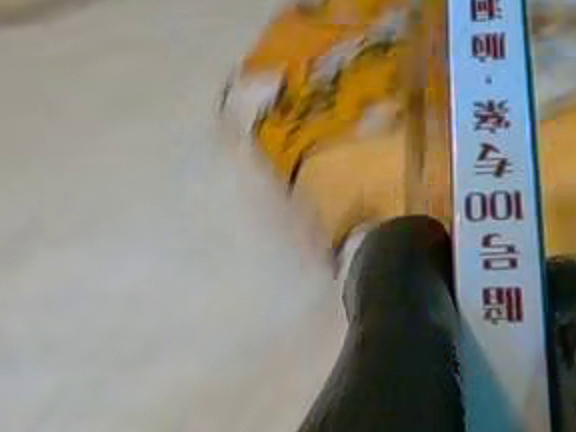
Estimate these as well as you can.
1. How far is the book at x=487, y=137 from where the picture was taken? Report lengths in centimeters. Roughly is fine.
9 centimeters.
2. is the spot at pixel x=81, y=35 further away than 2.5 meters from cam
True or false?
False.
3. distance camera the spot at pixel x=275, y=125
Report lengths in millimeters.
499 millimeters.
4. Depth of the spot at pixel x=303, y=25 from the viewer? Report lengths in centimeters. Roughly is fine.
74 centimeters.
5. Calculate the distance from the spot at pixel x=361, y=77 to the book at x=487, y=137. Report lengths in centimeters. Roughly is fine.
50 centimeters.
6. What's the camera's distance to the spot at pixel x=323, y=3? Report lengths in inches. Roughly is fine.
31 inches.
